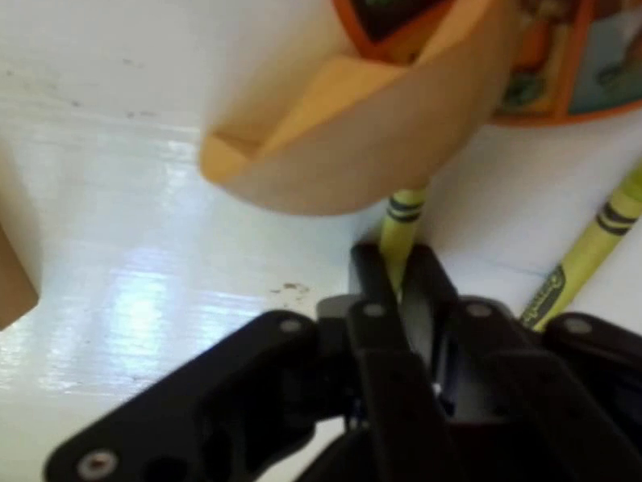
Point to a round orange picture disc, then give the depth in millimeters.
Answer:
(576,92), 130 millimeters

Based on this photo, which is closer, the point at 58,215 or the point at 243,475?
the point at 243,475

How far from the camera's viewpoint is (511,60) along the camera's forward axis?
4.47 inches

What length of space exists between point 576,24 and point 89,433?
0.375 feet

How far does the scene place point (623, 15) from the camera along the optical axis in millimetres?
116

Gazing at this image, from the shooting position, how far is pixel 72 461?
8.3cm

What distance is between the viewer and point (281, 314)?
0.401 ft

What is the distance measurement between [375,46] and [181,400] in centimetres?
7.7

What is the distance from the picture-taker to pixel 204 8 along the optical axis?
113 mm

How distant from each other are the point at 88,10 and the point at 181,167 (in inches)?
1.68

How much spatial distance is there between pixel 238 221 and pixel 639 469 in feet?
0.351

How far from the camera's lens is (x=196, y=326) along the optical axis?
0.639ft

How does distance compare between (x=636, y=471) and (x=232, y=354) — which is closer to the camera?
(x=636, y=471)

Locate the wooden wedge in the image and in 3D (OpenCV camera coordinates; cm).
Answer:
(357,148), at (0.6, -1.7, 10.7)

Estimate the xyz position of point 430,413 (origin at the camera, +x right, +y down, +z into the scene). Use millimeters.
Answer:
(16, 26, 90)

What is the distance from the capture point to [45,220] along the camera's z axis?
0.507ft

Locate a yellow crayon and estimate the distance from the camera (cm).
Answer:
(403,212), 14.9 cm

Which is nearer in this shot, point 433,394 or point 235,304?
point 433,394

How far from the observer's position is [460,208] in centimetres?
15.9

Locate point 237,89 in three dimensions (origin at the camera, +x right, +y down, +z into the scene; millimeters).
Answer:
(-18, -33, 127)
